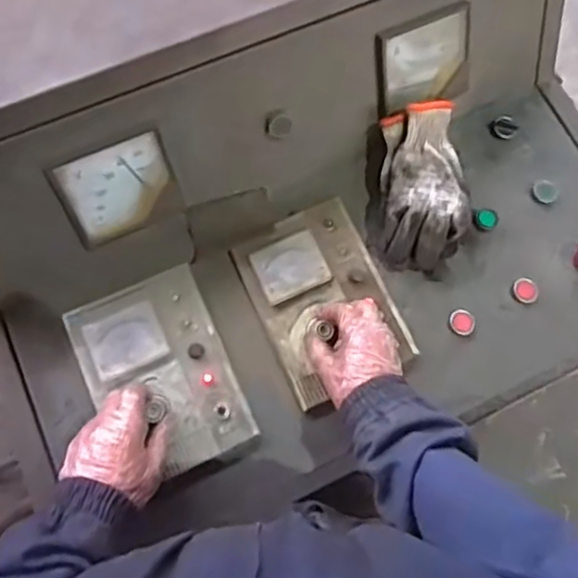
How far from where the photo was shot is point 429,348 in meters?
0.764

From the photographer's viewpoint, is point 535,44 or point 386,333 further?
point 535,44

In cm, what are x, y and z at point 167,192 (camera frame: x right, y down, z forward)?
(-13.4, -10.7, 65.9)

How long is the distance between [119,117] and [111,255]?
177mm

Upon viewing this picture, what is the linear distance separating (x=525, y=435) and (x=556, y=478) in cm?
10.6

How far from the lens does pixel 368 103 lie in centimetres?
70.7

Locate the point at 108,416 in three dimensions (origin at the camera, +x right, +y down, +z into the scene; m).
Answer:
(-0.169, 0.116, 0.591)

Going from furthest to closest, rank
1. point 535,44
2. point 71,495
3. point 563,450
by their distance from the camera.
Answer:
1. point 563,450
2. point 535,44
3. point 71,495

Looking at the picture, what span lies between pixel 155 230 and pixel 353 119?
10.48 inches

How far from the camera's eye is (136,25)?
0.548 metres

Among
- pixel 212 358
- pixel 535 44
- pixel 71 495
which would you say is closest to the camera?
pixel 71 495

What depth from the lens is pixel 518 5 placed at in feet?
2.377

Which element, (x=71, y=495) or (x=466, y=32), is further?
(x=466, y=32)

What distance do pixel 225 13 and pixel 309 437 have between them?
46.0 cm

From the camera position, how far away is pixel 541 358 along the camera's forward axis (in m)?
0.785

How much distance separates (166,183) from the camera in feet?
2.130

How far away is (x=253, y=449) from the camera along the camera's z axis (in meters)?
0.686

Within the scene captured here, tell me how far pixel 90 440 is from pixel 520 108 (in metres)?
0.669

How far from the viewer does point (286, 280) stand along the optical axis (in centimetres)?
70.8

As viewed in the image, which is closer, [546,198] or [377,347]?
[377,347]

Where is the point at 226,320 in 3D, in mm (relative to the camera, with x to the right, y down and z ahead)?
(-73, 34, 712)

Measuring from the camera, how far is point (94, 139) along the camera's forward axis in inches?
22.31

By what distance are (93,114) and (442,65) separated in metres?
0.417
